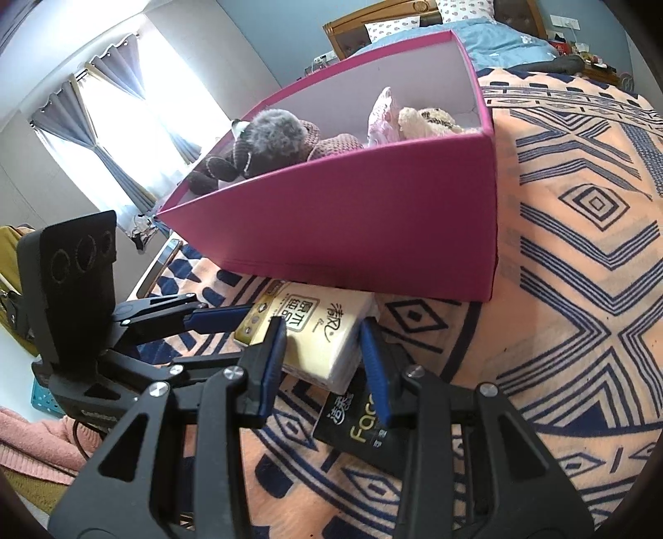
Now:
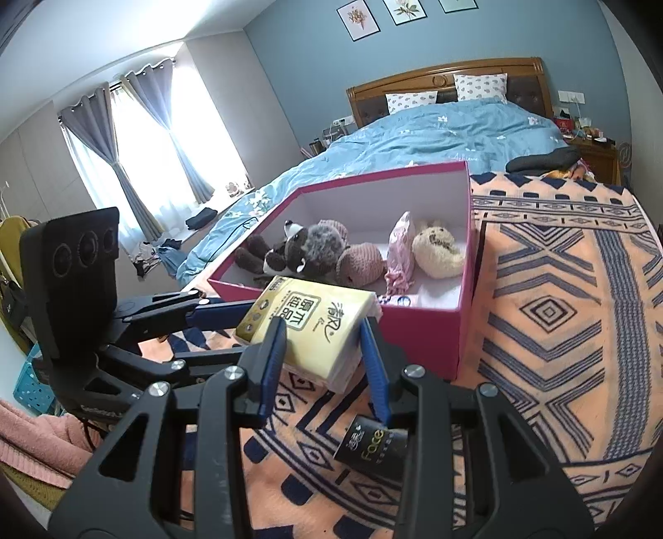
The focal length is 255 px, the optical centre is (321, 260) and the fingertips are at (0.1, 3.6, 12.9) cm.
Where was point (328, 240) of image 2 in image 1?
[279, 124]
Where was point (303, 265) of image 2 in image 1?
[249, 160]
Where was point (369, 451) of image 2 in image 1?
[362, 427]
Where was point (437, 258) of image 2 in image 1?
[435, 135]
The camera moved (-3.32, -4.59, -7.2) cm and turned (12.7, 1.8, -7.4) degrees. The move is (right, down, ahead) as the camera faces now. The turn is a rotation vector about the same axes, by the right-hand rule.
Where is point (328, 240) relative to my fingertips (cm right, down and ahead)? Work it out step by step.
Match in image 1: (279, 124)
Lens distortion: too large to triangulate
Depth by eye ~ 26.1 cm
Right of the camera = (x - centre x) * depth / focal length = (328 - 321) * 26.1 / 255 = 0.7 cm
Down from the camera = (y - centre y) * depth / focal length = (240 - 260) * 26.1 / 255 = -2.0 cm
Offset = (right, down, depth) - fingertips = (0.7, -2.0, 26.1) - (0.1, 3.6, 12.9) = (0.6, -5.6, 13.2) cm
Between the fingers? no
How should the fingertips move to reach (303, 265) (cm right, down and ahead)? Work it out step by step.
Match in image 1: (249, 160)
Lens distortion: too large to triangulate
Depth by eye ~ 26.8 cm
Right of the camera = (x - centre x) * depth / focal length = (303 - 321) * 26.8 / 255 = -1.9 cm
Down from the camera = (y - centre y) * depth / focal length = (265 - 260) * 26.8 / 255 = 0.5 cm
Offset = (right, down, depth) - fingertips = (-1.9, 0.5, 26.8) - (0.1, 3.6, 12.9) = (-2.0, -3.1, 13.9) cm
Between the fingers? no
